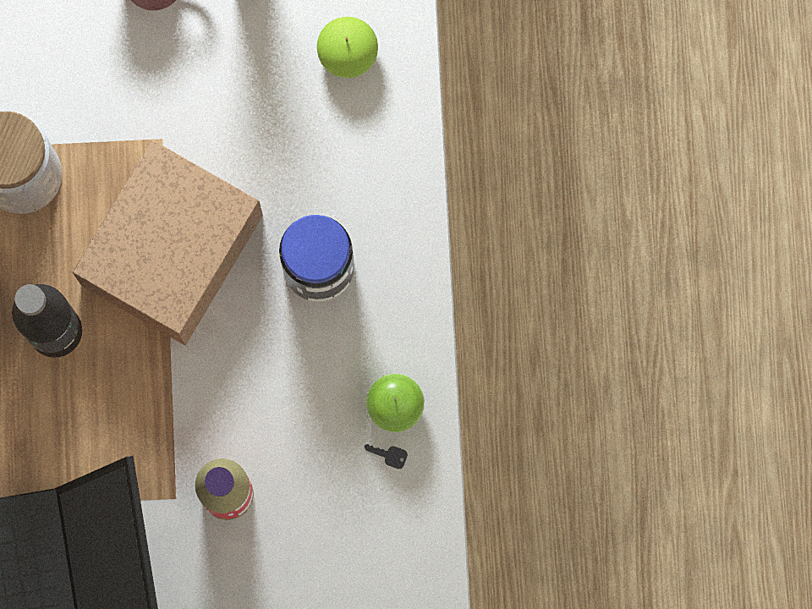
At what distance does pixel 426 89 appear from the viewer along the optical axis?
3392 millimetres

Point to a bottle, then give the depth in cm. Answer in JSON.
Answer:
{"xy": [46, 320], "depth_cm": 317.9}

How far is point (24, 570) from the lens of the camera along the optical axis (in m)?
3.299

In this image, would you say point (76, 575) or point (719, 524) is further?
point (719, 524)

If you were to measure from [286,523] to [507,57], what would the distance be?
1.206m

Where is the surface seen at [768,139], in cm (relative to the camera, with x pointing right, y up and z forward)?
(51.4, 23.3, 431.5)

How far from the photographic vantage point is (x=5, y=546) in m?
3.302

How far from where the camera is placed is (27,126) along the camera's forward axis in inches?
127.34

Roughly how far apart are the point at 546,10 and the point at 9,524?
4.533 ft

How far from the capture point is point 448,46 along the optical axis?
433.6cm

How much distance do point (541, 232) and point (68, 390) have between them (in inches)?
44.30

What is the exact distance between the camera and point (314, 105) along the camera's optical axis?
133.45 inches

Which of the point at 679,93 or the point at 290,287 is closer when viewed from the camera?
the point at 290,287

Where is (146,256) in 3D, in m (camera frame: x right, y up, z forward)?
(-0.279, 0.051, 3.271)

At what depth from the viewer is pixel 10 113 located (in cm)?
323.7

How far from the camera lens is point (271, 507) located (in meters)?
3.322

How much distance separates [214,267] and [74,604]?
0.396 metres
